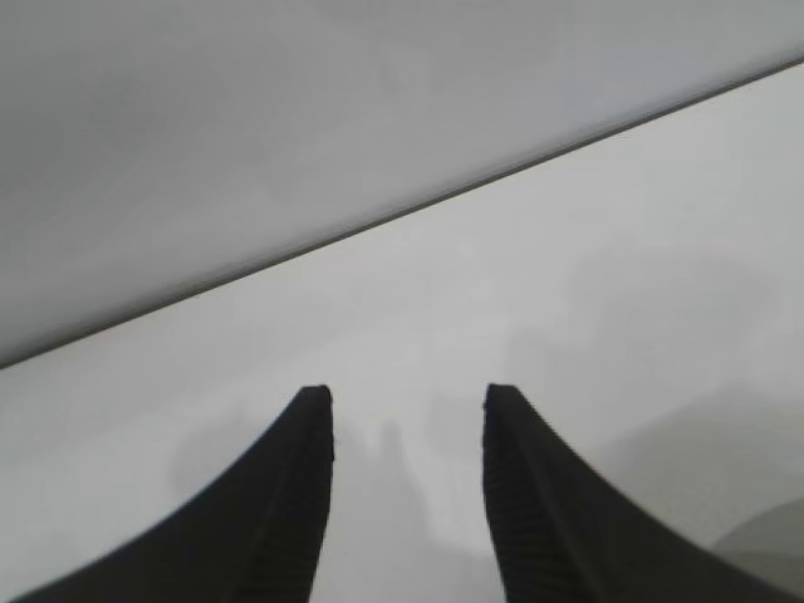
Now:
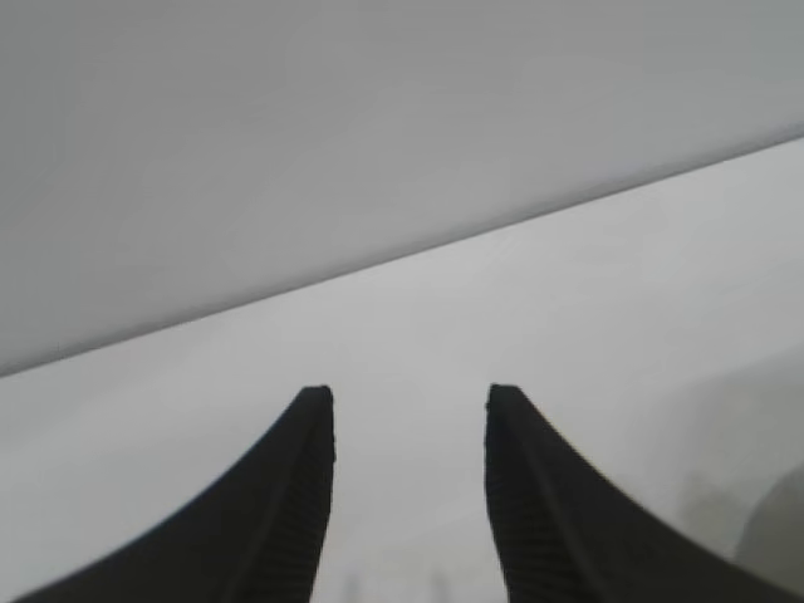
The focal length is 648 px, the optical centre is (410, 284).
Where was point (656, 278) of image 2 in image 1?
[571, 294]
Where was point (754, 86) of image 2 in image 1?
[700, 38]
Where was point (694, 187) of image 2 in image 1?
[617, 163]
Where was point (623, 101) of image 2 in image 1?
[546, 72]
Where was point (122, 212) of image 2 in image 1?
out of view
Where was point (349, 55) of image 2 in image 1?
[149, 64]
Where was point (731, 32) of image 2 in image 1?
out of view
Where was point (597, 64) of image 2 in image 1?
[518, 37]
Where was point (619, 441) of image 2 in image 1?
hidden
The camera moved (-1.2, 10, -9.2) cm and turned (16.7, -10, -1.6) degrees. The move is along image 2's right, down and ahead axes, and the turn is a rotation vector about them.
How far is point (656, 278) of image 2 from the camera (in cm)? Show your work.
Match in image 1: (571, 294)
Lens distortion: small
With the camera's turn undone = (571, 294) rotated by (-16.7, 10, 1.6) degrees = (708, 504)
Disparity in y = 504 - 278 = 226 px
Pixels from centre = 504 - 284 = 220 px
Depth = (focal length * move down - pixels from centre * move ahead) / disparity = (648 * 10 - 220 * (-9.2)) / 226 = (6480 - (-2024)) / 226 = 8504 / 226 = 37.6 cm
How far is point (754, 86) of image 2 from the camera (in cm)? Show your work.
Match in image 1: (700, 38)
Lens distortion: small
With the camera's turn undone = (700, 38) rotated by (-16.7, 10, 1.6) degrees = (828, 234)
Disparity in y = 234 - 86 = 148 px
Pixels from centre = 234 - 284 = -50 px
Depth = (focal length * move down - pixels from centre * move ahead) / disparity = (648 * 10 - (-50) * (-9.2)) / 148 = (6480 - 460) / 148 = 6020 / 148 = 40.7 cm
